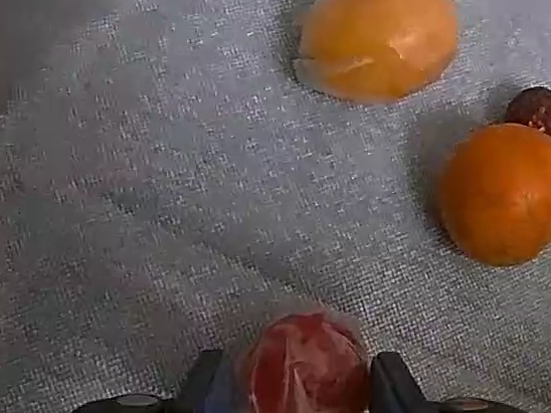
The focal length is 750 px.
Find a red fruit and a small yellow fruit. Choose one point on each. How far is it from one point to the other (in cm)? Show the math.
Red fruit: pixel (308, 385), depth ≈ 14.9 cm
Small yellow fruit: pixel (380, 35), depth ≈ 18.8 cm
Offset across the image ≈ 8.1 cm
Depth offset = 18.8 - 14.9 = 3.9 cm
Straight-line distance = sqrt(offset across the image^2 + depth offset^2) = sqrt(8.1^2 + 3.9^2) = 9.0 cm
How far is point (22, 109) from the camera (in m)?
0.18
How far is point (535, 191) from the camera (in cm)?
18.8
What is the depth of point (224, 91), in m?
0.20
